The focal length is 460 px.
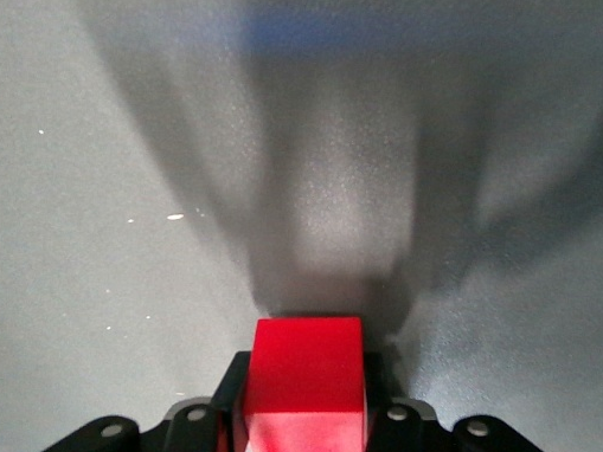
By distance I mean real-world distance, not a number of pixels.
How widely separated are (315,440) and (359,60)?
10.6 cm

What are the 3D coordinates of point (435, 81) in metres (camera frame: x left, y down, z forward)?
(-0.030, -0.032, 0.100)

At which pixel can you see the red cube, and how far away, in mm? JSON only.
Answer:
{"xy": [307, 389], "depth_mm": 131}

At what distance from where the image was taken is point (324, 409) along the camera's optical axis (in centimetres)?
12.6

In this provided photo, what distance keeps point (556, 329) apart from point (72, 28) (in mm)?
165

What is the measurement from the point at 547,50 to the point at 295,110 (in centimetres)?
5.6

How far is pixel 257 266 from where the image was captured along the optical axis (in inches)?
5.87

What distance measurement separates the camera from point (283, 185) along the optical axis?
125mm

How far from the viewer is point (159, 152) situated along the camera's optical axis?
0.12 m

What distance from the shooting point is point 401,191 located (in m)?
0.12

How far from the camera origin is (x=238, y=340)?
0.18 meters

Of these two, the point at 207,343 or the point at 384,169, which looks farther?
the point at 207,343

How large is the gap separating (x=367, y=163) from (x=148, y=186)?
0.06 m

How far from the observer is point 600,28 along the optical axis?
0.09 metres

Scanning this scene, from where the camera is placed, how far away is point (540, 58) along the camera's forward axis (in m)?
0.09

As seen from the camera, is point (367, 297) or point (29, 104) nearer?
point (29, 104)

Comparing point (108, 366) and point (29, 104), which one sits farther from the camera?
point (108, 366)

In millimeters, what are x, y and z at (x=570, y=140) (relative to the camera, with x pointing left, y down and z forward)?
(-63, -20, 104)
